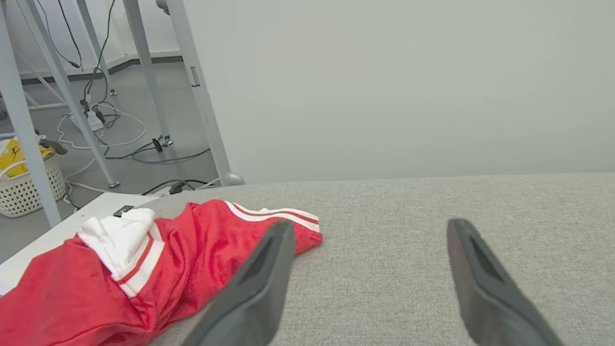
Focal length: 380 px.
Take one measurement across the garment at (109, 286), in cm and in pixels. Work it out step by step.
True span ≈ 9.1 cm
Endpoints: (79, 234), (143, 344)
Span in pixels = √((143 - 79)² + (344 - 234)²) = 127 px
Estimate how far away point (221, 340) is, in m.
0.07
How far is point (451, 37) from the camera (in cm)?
58.3
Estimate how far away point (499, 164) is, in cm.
69.4
